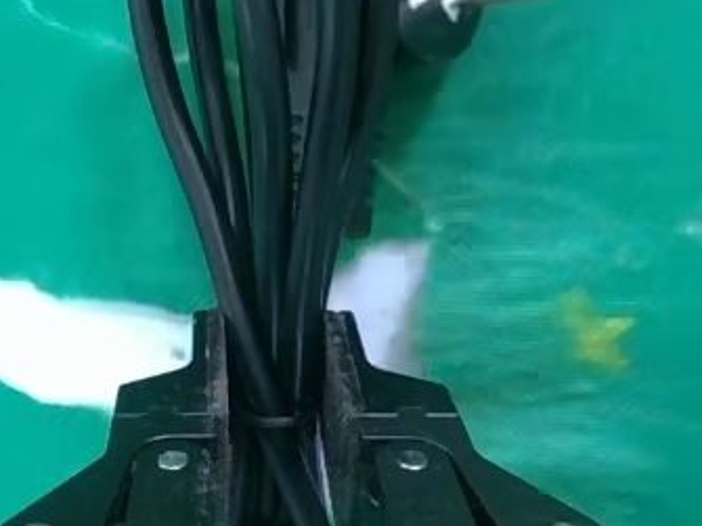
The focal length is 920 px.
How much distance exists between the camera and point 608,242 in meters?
0.192

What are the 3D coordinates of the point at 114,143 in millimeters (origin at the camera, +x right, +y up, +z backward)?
(-52, 26, -196)

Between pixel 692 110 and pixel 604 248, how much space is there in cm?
3.1

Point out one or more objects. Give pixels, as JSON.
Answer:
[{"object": "cord", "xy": [260, 74]}]

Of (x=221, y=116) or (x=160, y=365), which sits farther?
(x=160, y=365)

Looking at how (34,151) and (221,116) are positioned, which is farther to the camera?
(34,151)

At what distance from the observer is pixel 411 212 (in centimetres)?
19.4

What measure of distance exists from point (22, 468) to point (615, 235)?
5.52 inches

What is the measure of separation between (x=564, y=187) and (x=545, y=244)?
0.012 m

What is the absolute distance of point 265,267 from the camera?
0.155 metres

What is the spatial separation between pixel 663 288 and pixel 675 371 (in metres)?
0.017

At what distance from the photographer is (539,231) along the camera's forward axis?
0.193m

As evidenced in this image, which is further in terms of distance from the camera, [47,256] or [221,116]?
[47,256]

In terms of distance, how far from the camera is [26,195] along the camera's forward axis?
19.9cm

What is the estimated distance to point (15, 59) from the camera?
7.72 inches

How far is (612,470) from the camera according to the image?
0.646 feet

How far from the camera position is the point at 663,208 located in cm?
19.1

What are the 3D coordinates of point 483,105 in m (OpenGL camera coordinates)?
(0.025, 0.031, -0.191)
